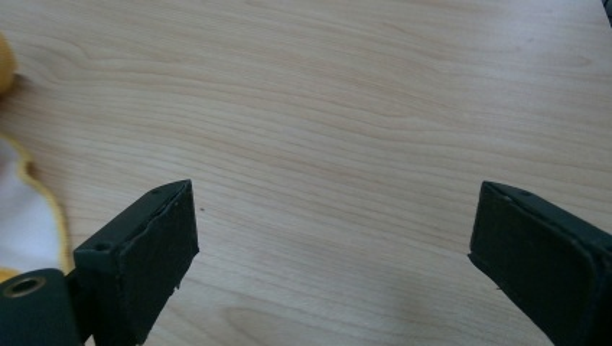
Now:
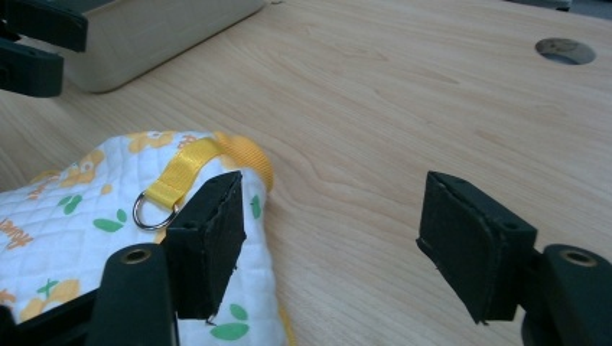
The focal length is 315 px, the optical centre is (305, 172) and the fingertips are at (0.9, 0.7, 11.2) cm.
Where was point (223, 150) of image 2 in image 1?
out of view
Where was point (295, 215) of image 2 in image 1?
[58, 89]
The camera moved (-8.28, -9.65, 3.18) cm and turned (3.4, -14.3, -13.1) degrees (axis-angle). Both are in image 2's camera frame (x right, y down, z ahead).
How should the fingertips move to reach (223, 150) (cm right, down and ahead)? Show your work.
Same point in image 1: out of view, so can't triangulate
Depth ≈ 17.0 cm
Right of the camera = (x - centre x) × depth / focal length = (223 - 305) × 17.0 / 315 = -4.4 cm
Down from the camera = (y - centre y) × depth / focal length = (150 - 172) × 17.0 / 315 = -1.2 cm
Offset = (right, down, depth) - fingertips = (-4.4, -1.2, 17.0) - (0.9, 0.7, 11.2) = (-5.3, -1.9, 5.8) cm
Between the fingers? no
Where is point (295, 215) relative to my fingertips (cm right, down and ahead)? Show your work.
Same point in image 1: (58, 89)
Lens distortion: small
Without the rotation = (58, 89) rotated by (-3.4, 14.3, 13.1) degrees = (187, 81)
Disparity in y = 81 - 215 = -134 px
Pixels from centre = 81 - 172 = -91 px
Depth = (focal length × move down - pixels from centre × move ahead) / disparity = (315 × (-9.65) - (-91) × 3.18) / (-134) = (-3039.75 - (-289.38)) / (-134) = -2750.37 / (-134) = 20.5 cm
Right of the camera = (x - centre x) × depth / focal length = (295 - 305) × 20.5 / 315 = -0.7 cm
Down from the camera = (y - centre y) × depth / focal length = (215 - 172) × 20.5 / 315 = 2.8 cm
Offset = (right, down, depth) - fingertips = (-0.7, 2.8, 20.5) - (0.9, 0.7, 11.2) = (-1.6, 2.1, 9.3) cm
Between the fingers? no
